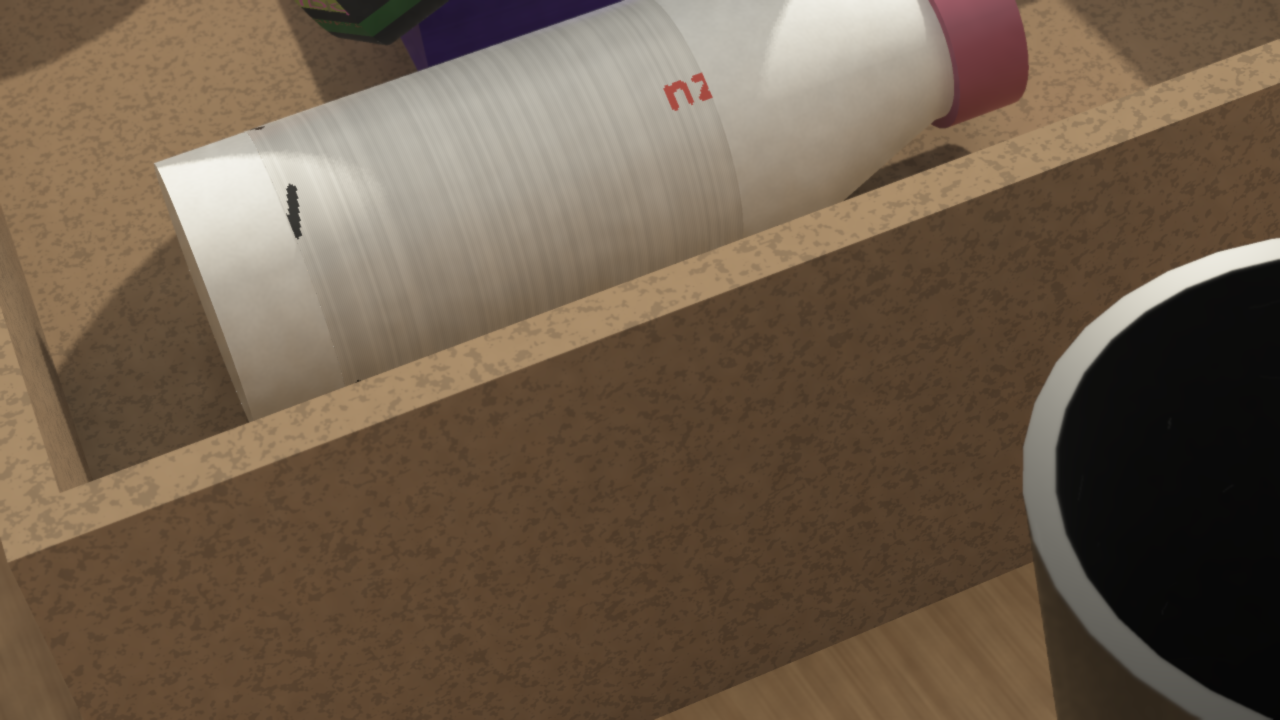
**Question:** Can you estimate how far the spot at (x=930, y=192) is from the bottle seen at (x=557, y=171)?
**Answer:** About 8.2 cm

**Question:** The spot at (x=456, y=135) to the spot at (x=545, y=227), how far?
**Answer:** About 2.0 cm

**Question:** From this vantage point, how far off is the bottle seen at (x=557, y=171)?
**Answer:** About 34.5 cm

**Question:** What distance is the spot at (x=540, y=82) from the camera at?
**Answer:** About 34.9 cm

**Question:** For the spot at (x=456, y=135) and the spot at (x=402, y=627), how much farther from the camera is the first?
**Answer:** About 5.7 cm

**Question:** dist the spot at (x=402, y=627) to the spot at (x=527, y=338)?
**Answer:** About 4.4 cm

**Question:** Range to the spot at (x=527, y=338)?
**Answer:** About 27.0 cm

